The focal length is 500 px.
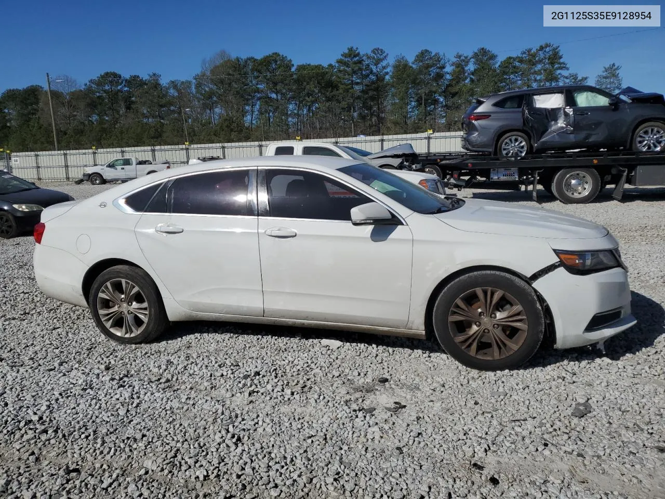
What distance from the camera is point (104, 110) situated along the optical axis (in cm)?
7331

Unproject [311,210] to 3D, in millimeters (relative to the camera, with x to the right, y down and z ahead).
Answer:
(-164, -306, 3893)

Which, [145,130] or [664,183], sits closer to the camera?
[664,183]

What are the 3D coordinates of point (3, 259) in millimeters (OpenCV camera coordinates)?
(-5280, 163, 8000)

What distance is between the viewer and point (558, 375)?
11.5 feet

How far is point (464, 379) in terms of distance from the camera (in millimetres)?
3525

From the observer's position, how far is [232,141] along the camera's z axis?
4038 centimetres

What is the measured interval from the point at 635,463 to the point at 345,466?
1486 millimetres

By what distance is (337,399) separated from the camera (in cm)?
332

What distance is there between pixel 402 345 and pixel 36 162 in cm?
4214

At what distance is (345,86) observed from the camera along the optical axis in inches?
2272

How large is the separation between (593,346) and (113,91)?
8235cm

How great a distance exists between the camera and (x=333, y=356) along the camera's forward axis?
3977 mm

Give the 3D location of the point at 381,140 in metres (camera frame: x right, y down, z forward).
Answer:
(3.11, -6.89, 31.56)

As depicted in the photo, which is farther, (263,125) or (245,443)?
(263,125)

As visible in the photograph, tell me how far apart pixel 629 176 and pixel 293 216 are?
11.1 m

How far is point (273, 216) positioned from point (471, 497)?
2407mm

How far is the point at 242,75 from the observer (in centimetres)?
6388

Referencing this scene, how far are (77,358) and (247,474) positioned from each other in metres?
2.25

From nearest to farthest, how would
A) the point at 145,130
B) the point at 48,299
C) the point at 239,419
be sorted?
the point at 239,419 < the point at 48,299 < the point at 145,130

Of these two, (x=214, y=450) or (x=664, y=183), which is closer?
(x=214, y=450)

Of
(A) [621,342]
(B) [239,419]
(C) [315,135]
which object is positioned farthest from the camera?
(C) [315,135]

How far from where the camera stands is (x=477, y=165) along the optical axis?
495 inches
